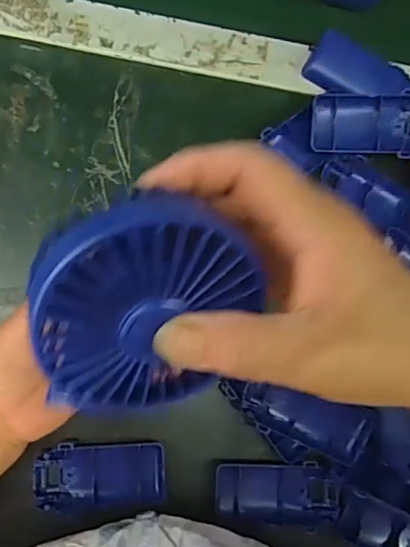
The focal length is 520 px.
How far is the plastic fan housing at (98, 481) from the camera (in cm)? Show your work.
Endpoints: (32, 476), (164, 476)
Physical size ≈ 9.9 cm
Apparent size = 164 - 32 = 132 px
Distance from the camera = focal length × physical size / apparent size = 520 × 9.9 / 132 = 39.0 cm
